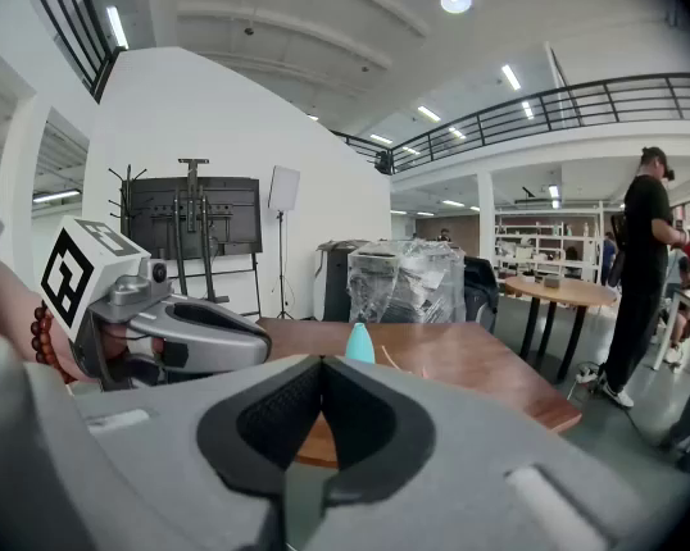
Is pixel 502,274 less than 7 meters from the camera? yes
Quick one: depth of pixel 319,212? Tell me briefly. In this image, the depth of pixel 319,212 is roughly 2.05 meters.
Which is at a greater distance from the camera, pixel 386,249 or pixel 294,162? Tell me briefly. Out of pixel 386,249 and pixel 294,162, the one further from the camera is pixel 294,162.
